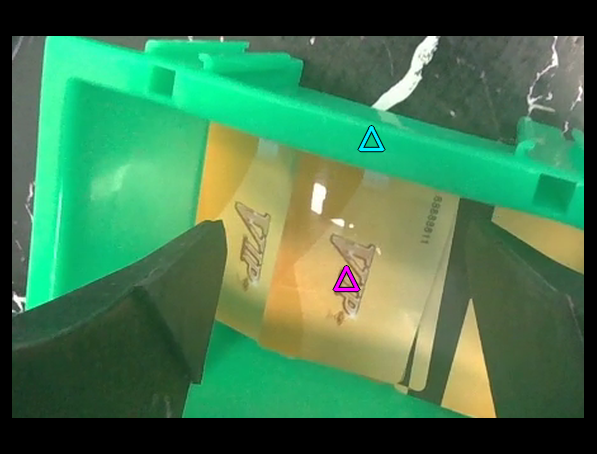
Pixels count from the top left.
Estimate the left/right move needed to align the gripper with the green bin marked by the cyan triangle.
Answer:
0.5 inches right
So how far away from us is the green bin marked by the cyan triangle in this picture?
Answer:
4.5 inches
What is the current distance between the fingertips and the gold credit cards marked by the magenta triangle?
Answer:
2.0 inches
